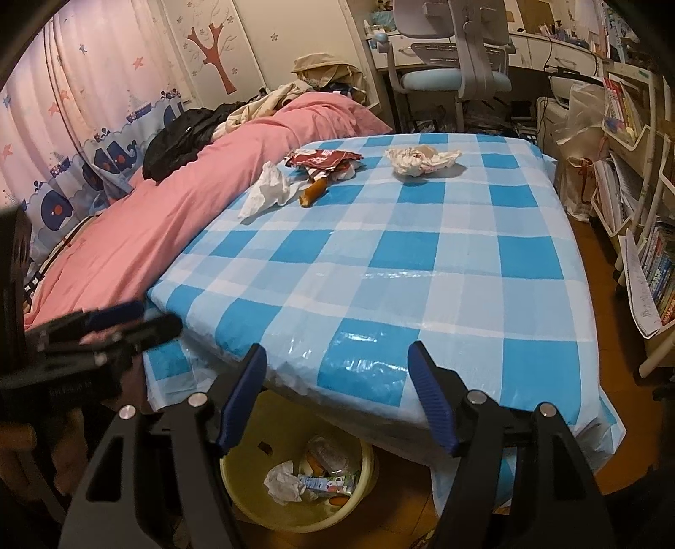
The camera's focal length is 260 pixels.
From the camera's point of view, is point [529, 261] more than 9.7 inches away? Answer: No
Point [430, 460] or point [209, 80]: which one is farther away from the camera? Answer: Point [209, 80]
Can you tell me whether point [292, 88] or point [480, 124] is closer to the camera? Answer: Point [292, 88]
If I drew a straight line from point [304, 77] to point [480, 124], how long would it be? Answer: 42.0 inches
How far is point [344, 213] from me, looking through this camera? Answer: 12.0 inches
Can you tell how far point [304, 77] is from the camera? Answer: 40.9 inches
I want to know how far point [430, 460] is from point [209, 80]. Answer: 85.1 inches
